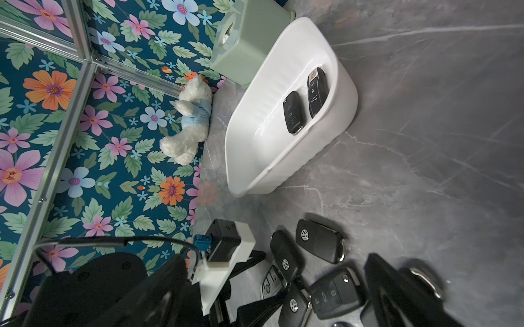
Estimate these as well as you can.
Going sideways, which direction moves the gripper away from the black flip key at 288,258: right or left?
left

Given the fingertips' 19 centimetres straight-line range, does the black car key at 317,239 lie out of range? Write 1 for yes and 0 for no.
0

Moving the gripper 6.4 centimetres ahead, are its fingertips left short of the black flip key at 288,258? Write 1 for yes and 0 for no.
1

